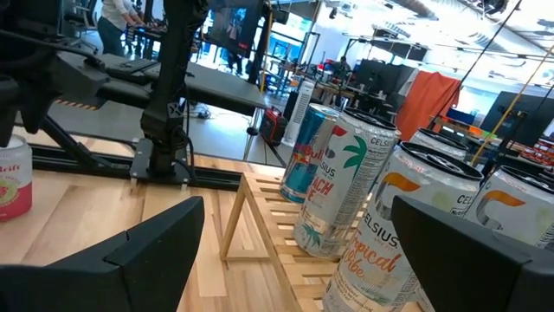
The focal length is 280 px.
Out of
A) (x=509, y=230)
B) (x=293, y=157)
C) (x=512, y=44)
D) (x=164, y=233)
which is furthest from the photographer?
(x=512, y=44)

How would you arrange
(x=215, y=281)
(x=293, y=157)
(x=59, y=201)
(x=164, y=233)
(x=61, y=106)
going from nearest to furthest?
(x=164, y=233) → (x=293, y=157) → (x=215, y=281) → (x=59, y=201) → (x=61, y=106)

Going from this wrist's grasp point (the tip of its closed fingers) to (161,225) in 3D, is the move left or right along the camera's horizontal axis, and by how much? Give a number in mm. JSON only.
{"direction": "left", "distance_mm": 42}

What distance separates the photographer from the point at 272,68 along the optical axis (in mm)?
5207

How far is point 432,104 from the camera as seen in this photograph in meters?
4.248

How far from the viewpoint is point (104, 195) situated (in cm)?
54.8

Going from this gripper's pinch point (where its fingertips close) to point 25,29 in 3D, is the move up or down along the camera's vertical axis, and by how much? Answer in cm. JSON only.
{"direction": "up", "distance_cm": 16.4}

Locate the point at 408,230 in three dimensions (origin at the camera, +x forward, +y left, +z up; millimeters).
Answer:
(95, -45, -25)

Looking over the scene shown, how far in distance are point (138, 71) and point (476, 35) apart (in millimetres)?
5639

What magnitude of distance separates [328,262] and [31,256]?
404mm

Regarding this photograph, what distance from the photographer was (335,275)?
0.775 feet

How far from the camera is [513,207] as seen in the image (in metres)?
0.222

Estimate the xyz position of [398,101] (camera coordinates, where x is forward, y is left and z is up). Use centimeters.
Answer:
(451.5, -200.2, 90.7)

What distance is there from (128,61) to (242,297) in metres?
1.206

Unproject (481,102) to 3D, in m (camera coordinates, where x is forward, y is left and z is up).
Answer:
(4.458, -3.324, 0.887)

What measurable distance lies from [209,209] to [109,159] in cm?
26.1

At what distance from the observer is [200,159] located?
805 mm

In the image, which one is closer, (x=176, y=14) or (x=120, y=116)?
(x=176, y=14)

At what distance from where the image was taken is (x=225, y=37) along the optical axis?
115.9 cm

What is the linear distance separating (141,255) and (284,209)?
12.56 inches

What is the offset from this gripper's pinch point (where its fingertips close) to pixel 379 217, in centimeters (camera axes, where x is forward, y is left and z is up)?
(8.6, -6.3, -2.3)

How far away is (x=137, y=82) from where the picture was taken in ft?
3.560

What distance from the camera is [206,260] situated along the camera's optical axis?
482mm

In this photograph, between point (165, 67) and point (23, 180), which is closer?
point (23, 180)

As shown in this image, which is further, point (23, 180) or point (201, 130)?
point (201, 130)

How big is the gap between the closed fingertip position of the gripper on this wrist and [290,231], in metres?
0.237

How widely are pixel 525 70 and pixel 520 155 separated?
9.409 ft
